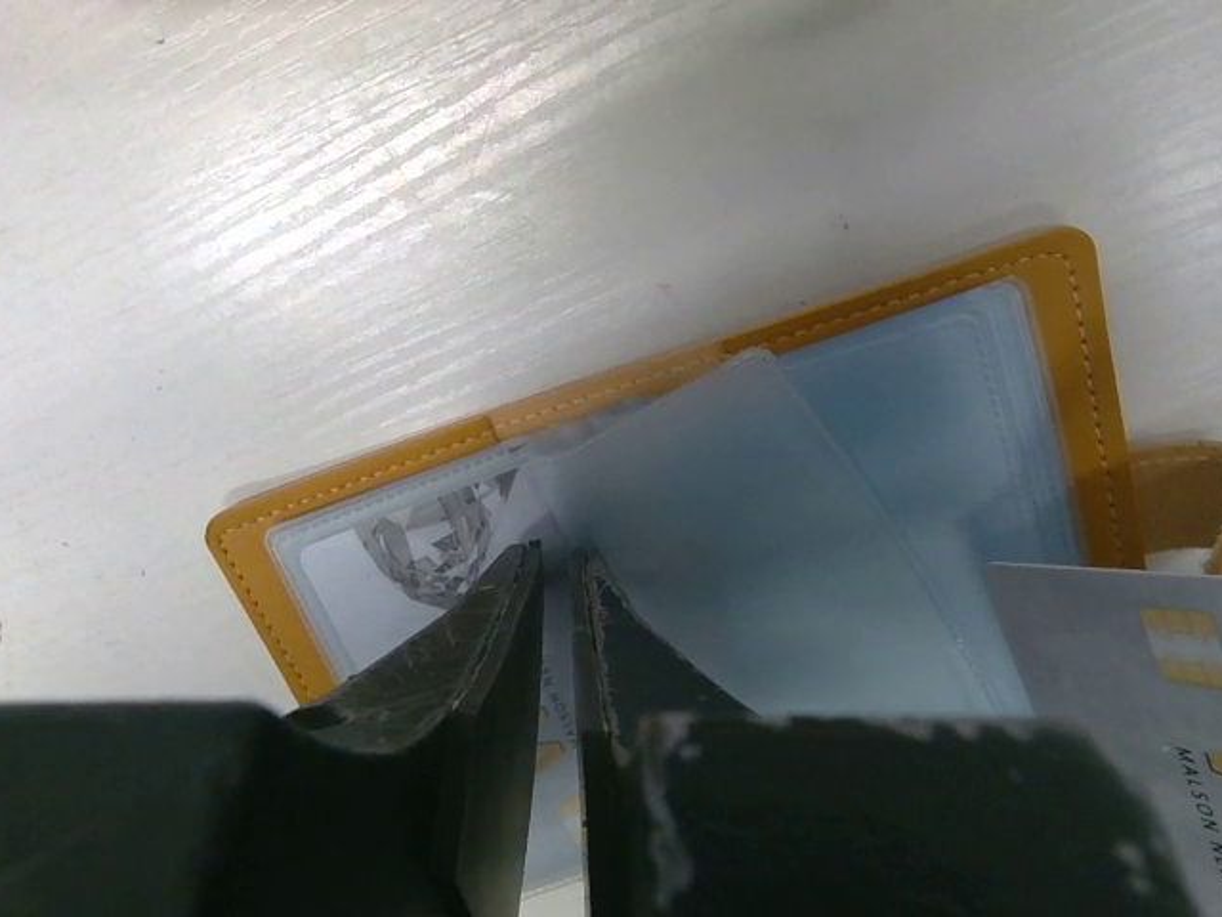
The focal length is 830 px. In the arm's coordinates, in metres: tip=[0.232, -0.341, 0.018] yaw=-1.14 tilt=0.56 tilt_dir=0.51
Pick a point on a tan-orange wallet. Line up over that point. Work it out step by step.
Tan-orange wallet: pixel (1167, 497)
Where the gripper would land: (563, 543)
Offset right in the image ≈ 0.105 m
Offset up in the image ≈ 0.013 m
Image right, in the arm's axes = (cos(yaw), sin(yaw)) = (cos(-1.14), sin(-1.14)) = (0.418, -0.909)
Image up, in the arm's axes = (-sin(yaw), cos(yaw)) = (0.909, 0.418)
Move = offset right * image right + offset up * image up = 0.105 * (0.418, -0.909) + 0.013 * (0.909, 0.418) = (0.056, -0.090) m
Goal = tip + move = (0.232, -0.341) + (0.056, -0.090) = (0.288, -0.431) m
Length of the move = sqrt(0.056^2 + (-0.090)^2) = 0.106 m
Lined up already (within 0.02 m)? 0.106 >= 0.02, so no
